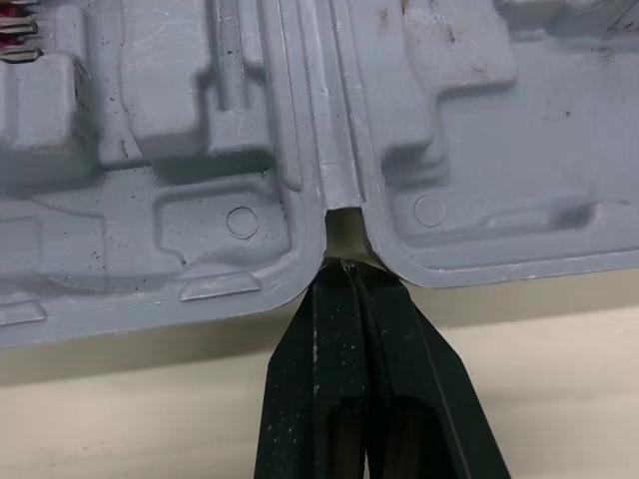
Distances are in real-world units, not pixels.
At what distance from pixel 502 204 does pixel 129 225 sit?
0.10m

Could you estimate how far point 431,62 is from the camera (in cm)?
10.2

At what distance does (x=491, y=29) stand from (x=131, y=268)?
116 millimetres

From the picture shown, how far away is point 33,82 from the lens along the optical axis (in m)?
0.09

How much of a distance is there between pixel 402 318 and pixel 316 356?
0.02m

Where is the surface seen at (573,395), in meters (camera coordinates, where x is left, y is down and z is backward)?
(-0.066, 0.041, -0.100)

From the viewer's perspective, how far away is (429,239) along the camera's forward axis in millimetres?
98

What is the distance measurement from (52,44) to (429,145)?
100 millimetres

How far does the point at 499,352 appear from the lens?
10.0 cm

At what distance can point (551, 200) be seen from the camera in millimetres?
106

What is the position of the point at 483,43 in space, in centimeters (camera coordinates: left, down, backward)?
(-4.4, -5.4, -10.6)

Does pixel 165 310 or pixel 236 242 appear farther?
pixel 236 242

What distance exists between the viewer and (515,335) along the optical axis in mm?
101

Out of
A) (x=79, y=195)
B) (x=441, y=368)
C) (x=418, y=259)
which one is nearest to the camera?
(x=441, y=368)

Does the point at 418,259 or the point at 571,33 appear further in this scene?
the point at 571,33

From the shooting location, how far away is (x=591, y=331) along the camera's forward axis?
10.2 cm

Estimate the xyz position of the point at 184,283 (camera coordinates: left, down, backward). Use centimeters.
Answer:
(2.9, 0.9, -8.1)

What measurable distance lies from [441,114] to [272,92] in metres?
0.05

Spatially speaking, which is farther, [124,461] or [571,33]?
[571,33]

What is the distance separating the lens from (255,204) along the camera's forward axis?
10.2 centimetres

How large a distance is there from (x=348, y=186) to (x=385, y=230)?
0.49 inches

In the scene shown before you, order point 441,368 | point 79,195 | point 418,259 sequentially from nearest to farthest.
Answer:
1. point 441,368
2. point 418,259
3. point 79,195

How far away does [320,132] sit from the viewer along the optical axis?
88 mm
